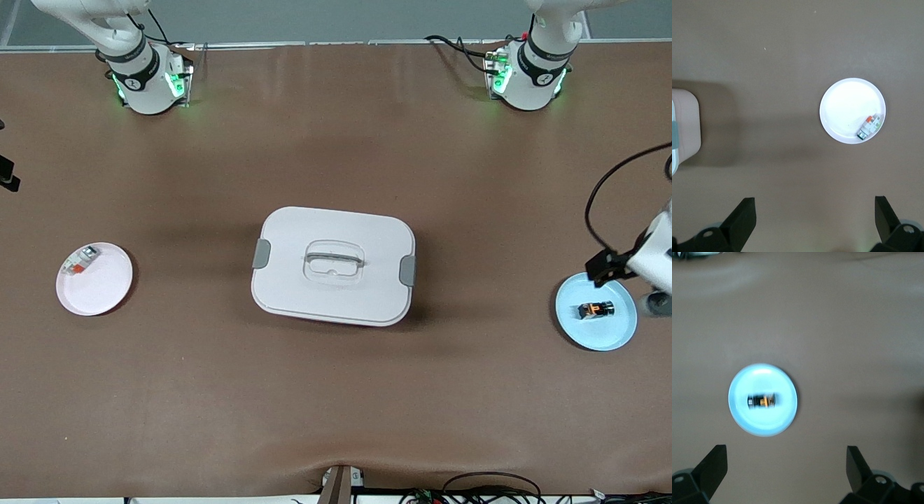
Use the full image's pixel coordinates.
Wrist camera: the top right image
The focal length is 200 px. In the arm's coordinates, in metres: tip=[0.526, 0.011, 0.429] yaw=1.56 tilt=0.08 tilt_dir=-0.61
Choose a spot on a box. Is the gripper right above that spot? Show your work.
Box: at (672, 131)
Going straight down, the gripper lands at: (829, 120)
Error right in the picture ≈ -0.348 m
Error up in the picture ≈ 0.002 m
Picture right, in the arm's axes = (cos(yaw), sin(yaw)) = (cos(1.56), sin(1.56)) = (0.011, 1.000)
Picture up, in the arm's axes = (-sin(yaw), cos(yaw)) = (-1.000, 0.011)
Move = error right × picture right + error up × picture up = -0.348 × (0.011, 1.000) + 0.002 × (-1.000, 0.011) = (-0.006, -0.348) m
Target = tip + move = (0.526, 0.011) + (-0.006, -0.348) = (0.520, -0.337) m
Length of the move = √((-0.006)² + (-0.348)²) = 0.348 m
Lined up (within 0.02 m)? 0.348 ≥ 0.02, so no
